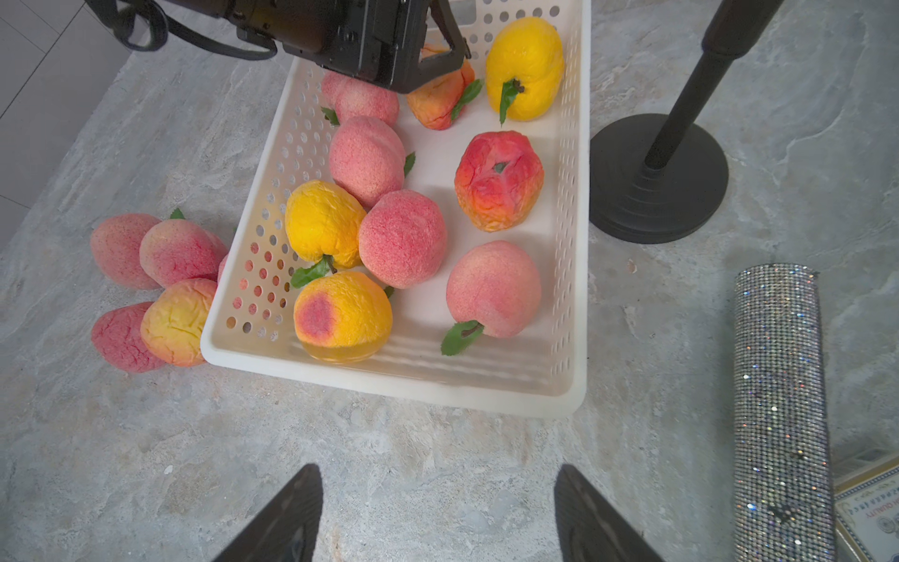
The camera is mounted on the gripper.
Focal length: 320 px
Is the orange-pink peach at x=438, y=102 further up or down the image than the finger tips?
Up.
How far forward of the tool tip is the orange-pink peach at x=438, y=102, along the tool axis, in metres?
0.285 metres.
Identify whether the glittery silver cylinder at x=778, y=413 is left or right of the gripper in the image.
Right.
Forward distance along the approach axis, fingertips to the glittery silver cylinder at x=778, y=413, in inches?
3.0 inches.
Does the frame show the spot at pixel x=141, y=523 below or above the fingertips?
Below.
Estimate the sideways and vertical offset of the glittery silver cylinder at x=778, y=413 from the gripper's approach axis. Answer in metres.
Right by 0.199 metres; down by 0.051 metres.
